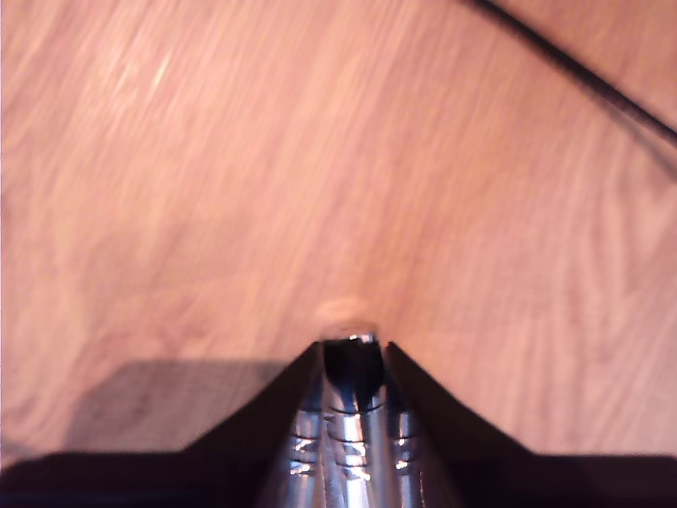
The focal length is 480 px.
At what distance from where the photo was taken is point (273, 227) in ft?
0.467

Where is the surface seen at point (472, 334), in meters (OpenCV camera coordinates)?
(0.043, 0.027, 0.163)

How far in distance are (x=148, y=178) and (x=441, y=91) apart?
0.093 meters

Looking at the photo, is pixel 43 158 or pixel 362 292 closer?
pixel 43 158

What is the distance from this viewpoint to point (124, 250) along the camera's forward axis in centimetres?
13.1

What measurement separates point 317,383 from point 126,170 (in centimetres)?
7.7

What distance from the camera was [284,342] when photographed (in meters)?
0.145

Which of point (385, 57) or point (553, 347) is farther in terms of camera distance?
point (553, 347)

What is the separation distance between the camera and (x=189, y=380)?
0.138 metres

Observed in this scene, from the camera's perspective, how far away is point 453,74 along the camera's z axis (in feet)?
0.511

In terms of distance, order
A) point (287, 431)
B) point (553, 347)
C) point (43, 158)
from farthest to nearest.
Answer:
point (553, 347)
point (43, 158)
point (287, 431)

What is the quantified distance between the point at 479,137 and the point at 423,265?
1.83 inches

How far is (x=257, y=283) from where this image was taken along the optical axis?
14.2 centimetres

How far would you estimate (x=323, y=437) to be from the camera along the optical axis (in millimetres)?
122

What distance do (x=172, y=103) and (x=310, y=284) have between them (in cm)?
6.4

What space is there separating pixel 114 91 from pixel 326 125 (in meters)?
0.058

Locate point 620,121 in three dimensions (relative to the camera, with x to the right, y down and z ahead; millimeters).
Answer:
(99, -48, 175)

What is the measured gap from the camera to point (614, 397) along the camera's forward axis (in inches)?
7.13

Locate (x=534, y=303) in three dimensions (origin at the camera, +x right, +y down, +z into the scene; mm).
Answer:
(66, 17, 169)

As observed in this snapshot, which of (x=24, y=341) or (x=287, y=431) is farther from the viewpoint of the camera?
(x=24, y=341)

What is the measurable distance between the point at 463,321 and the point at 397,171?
0.180 feet

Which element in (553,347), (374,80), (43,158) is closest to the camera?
(43,158)

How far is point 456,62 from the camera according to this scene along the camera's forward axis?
6.13 inches
